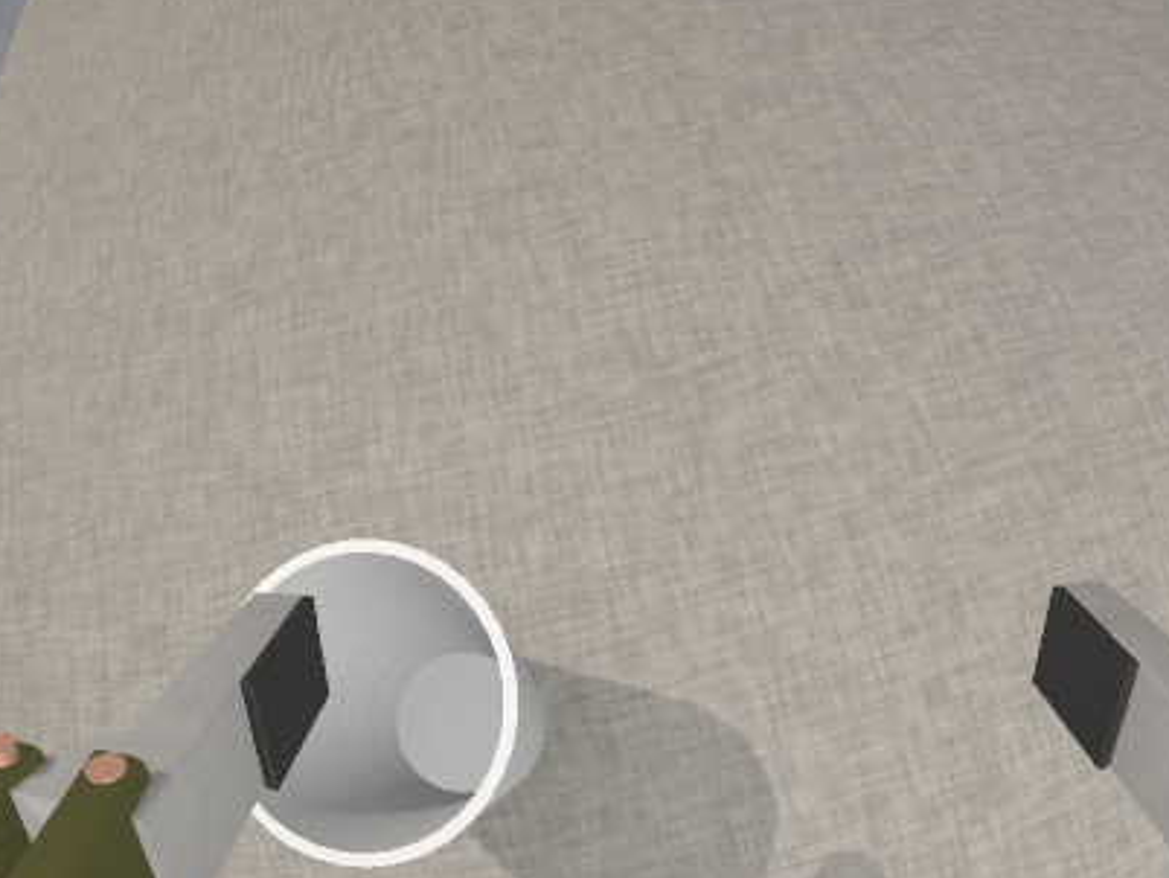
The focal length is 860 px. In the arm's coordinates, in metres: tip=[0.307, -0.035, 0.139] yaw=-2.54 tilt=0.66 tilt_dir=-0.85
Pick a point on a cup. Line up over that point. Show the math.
Cup: at (399, 707)
Going straight down, the gripper lands at: (697, 709)
Offset right in the image ≈ -0.094 m
Offset up in the image ≈ -0.001 m
Image right, in the arm's axes = (cos(yaw), sin(yaw)) = (cos(-2.54), sin(-2.54)) = (-0.824, -0.566)
Image up, in the arm's axes = (-sin(yaw), cos(yaw)) = (0.566, -0.824)
Move = offset right · image right + offset up · image up = -0.094 · (-0.824, -0.566) + (-0.001) · (0.566, -0.824) = (0.077, 0.054) m
Target = tip + move = (0.307, -0.035) + (0.077, 0.054) = (0.384, 0.019) m
Length of the move = √(0.077² + 0.054²) = 0.094 m
Lined up before the move (within 0.02 m)? 0.094 ≥ 0.02, so no
